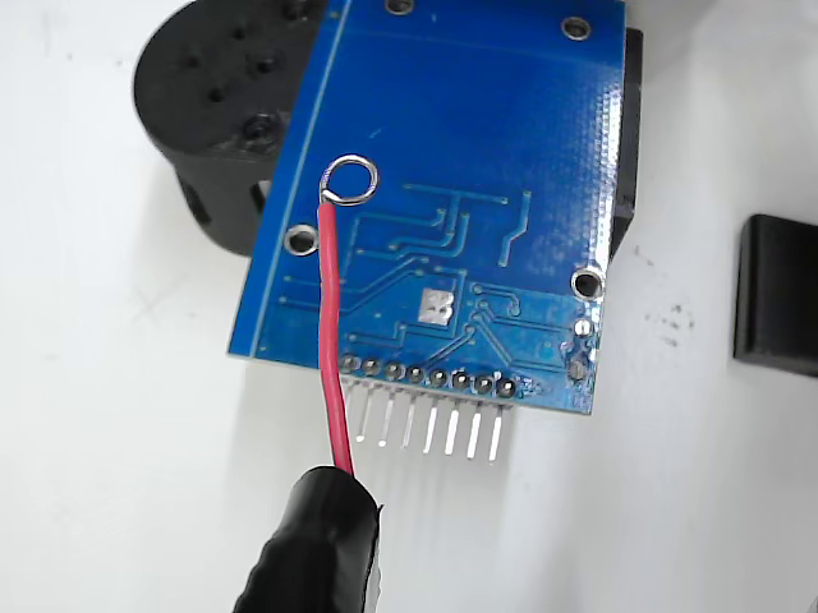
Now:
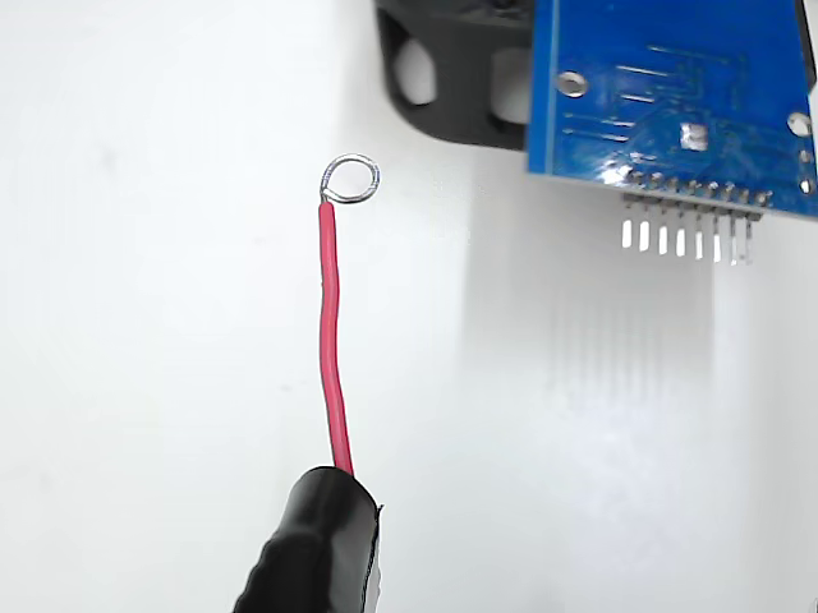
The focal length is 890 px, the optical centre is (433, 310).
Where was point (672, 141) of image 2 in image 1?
[409, 312]
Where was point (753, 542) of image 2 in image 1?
out of view
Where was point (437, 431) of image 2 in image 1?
[202, 568]
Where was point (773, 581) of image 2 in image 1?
out of view
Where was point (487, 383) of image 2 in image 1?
[253, 526]
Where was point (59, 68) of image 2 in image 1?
out of view
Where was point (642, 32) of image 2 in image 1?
[402, 167]
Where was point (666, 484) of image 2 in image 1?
out of view
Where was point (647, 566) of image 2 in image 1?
out of view
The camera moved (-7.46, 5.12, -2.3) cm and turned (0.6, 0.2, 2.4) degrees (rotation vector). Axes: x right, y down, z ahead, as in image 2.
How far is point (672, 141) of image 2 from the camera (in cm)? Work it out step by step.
In image 1: (409, 312)
Lens distortion: too large to triangulate
Depth ≈ 23.8 cm
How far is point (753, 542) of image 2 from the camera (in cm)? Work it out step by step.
In image 1: out of view, so can't triangulate
Depth ≈ 27.2 cm
